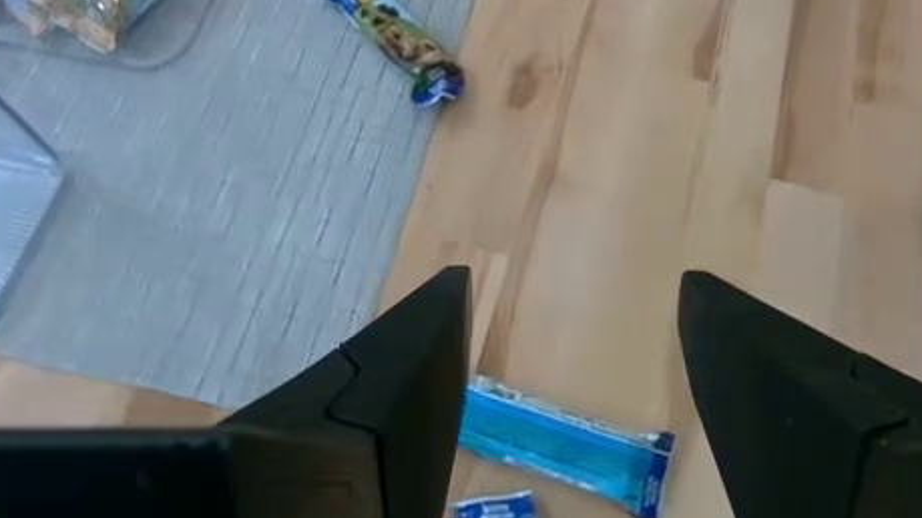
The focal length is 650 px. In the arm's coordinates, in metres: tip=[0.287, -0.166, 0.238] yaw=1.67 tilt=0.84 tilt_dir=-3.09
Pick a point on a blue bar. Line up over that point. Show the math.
Blue bar: at (563, 446)
Spot straight below the gripper: (522, 454)
Gap right in the image: about 0.020 m
Gap up in the image: about 0.004 m
Image right, in the arm's axes = (cos(yaw), sin(yaw)) = (cos(1.67), sin(1.67)) = (-0.099, 0.995)
Image up, in the arm's axes = (-sin(yaw), cos(yaw)) = (-0.995, -0.099)
Move = gap right * image right + gap up * image up = 0.020 * (-0.099, 0.995) + 0.004 * (-0.995, -0.099) = (-0.006, 0.020) m
Goal = tip + move = (0.287, -0.166) + (-0.006, 0.020) = (0.281, -0.146) m
Distance to move = sqrt((-0.006)^2 + 0.020^2) = 0.021 m
Lined up already (within 0.02 m)? 0.021 >= 0.02, so no
